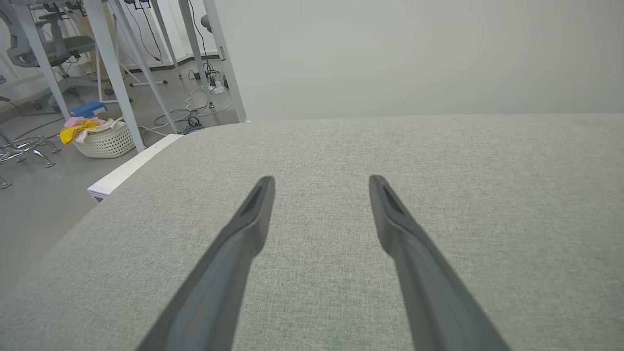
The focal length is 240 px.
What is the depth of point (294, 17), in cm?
54.2
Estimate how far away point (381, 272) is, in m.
0.182
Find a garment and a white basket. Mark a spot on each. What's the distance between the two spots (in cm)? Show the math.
Garment: pixel (87, 125), depth ≈ 112.1 cm
White basket: pixel (107, 144), depth ≈ 108.3 cm
Gap across the image ≈ 17.1 cm
Depth gap = 112.1 - 108.3 = 3.8 cm
Total distance = √(gap across the image² + depth gap²) = √(17.1² + 3.8²) = 17.5 cm
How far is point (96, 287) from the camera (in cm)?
20.3
